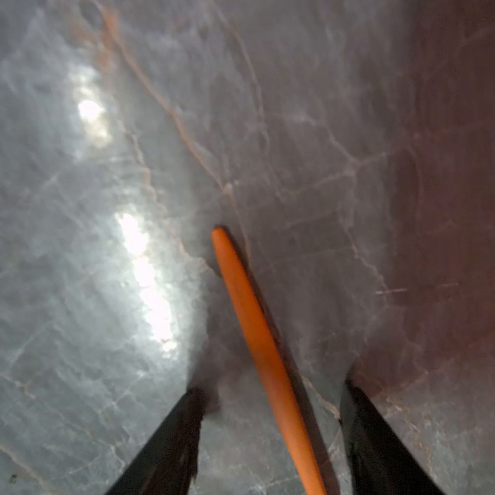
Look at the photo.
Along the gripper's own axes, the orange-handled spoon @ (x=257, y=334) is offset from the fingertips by 0 centimetres left, 3 centimetres up and 0 centimetres back.
